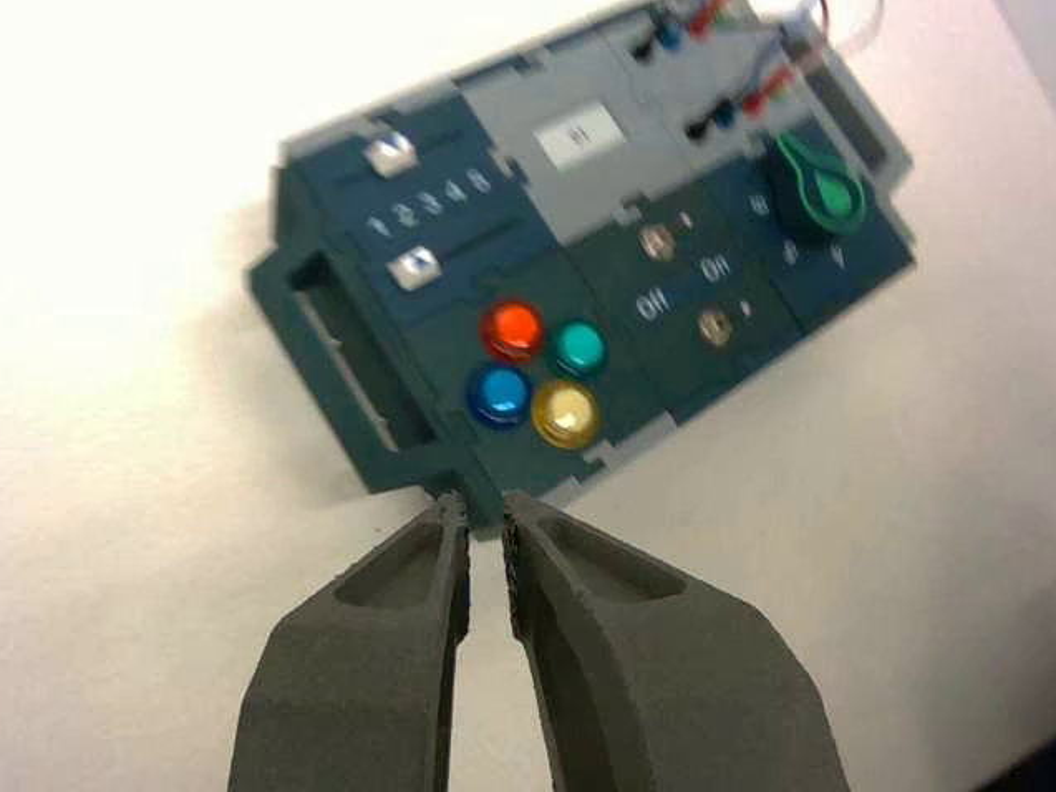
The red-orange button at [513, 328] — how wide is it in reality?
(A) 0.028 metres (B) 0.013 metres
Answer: (A) 0.028 metres
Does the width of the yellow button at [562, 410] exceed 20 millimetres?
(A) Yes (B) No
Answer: (A) Yes
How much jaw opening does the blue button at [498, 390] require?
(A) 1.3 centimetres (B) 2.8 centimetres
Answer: (B) 2.8 centimetres
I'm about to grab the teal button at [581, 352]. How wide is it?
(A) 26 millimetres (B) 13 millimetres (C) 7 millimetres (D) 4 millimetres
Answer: (A) 26 millimetres
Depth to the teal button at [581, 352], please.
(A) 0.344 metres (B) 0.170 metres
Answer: (A) 0.344 metres
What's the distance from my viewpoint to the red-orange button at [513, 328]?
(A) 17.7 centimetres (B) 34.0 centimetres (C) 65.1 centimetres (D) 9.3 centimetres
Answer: (B) 34.0 centimetres
